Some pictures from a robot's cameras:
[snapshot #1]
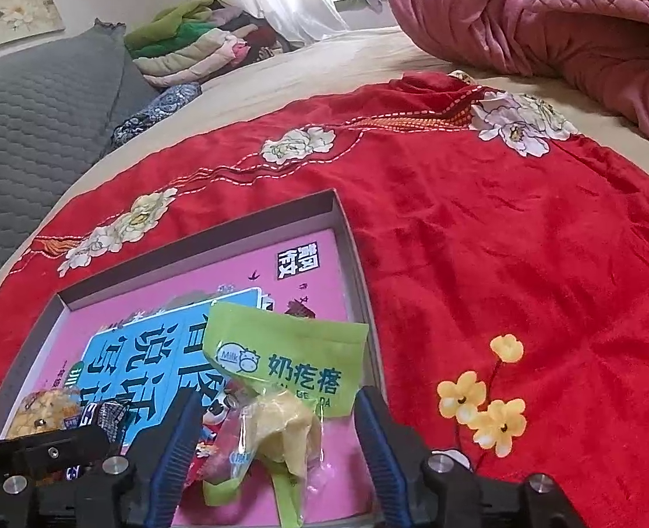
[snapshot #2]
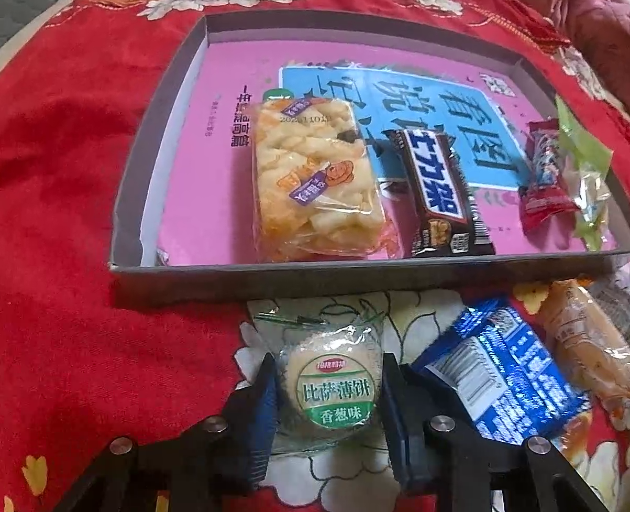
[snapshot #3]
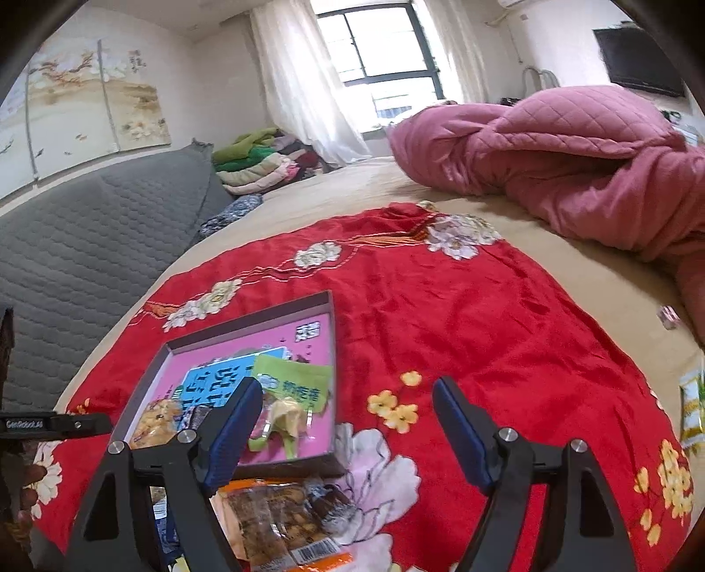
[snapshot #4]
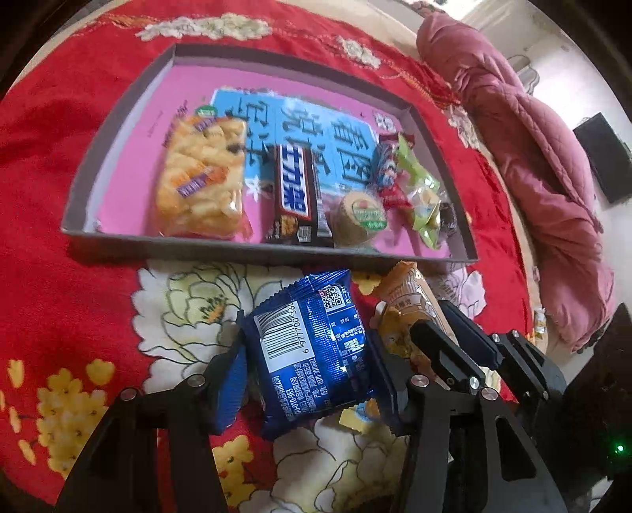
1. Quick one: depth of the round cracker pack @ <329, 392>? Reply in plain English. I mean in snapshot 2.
Measured from the camera, the round cracker pack @ <329, 392> is 4 inches away.
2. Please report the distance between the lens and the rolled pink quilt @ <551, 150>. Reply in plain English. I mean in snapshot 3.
The estimated depth of the rolled pink quilt @ <551, 150> from the camera is 13 inches.
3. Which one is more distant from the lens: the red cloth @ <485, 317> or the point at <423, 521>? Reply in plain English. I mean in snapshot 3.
Seen from the camera, of the red cloth @ <485, 317> and the point at <423, 521> the further one is the red cloth @ <485, 317>.
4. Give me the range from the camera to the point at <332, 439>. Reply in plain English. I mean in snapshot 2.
The point at <332, 439> lies at roughly 4 inches from the camera.
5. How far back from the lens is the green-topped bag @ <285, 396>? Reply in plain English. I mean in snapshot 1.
The estimated depth of the green-topped bag @ <285, 396> from the camera is 5 inches.
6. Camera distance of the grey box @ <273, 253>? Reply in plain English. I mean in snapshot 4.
Along the camera's viewing axis, the grey box @ <273, 253> is 5 inches out.
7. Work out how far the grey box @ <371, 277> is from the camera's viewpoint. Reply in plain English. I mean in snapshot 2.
The camera depth at the grey box @ <371, 277> is 4 inches.
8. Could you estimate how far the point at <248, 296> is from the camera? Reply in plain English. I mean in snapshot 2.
The point at <248, 296> has a depth from the camera of 5 inches.
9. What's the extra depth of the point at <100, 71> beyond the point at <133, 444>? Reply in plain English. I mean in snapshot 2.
The camera's distance to the point at <100, 71> is greater than its distance to the point at <133, 444> by 5 inches.
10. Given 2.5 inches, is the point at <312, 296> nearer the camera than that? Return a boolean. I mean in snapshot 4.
false
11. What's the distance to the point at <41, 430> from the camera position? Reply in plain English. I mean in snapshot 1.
Looking through the camera, the point at <41, 430> is about 6 inches away.
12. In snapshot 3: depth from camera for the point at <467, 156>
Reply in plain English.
Measured from the camera, the point at <467, 156> is 21 inches away.
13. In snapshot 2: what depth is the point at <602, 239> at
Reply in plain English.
From the look of it, the point at <602, 239> is 6 inches from the camera.
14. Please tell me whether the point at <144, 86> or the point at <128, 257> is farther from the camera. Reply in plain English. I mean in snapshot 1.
Of the point at <144, 86> and the point at <128, 257>, the more distant from the viewpoint is the point at <144, 86>.
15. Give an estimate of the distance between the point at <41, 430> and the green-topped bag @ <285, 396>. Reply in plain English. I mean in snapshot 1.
The distance of the point at <41, 430> from the green-topped bag @ <285, 396> is about 7 inches.
